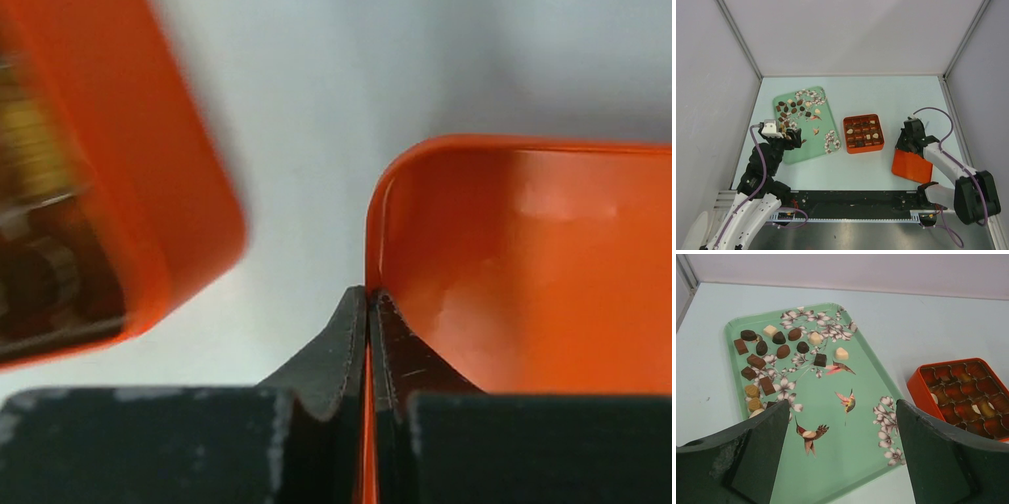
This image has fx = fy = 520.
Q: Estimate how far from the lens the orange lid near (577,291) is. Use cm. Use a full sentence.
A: The camera's distance to the orange lid near (577,291) comes out to 15.1 cm.
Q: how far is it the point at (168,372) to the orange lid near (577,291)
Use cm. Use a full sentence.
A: From the point at (168,372) to the orange lid near (577,291) it is 18.2 cm.
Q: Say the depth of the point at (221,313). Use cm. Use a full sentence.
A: From the viewpoint of this photo, the point at (221,313) is 22.0 cm away.
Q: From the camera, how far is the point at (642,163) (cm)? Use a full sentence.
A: The point at (642,163) sits 13.5 cm from the camera.
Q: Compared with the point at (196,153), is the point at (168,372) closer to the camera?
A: no
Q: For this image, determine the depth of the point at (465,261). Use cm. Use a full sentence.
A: The z-distance from the camera to the point at (465,261) is 15.3 cm.
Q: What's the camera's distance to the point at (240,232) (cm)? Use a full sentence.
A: The camera sees the point at (240,232) at a depth of 19.4 cm.
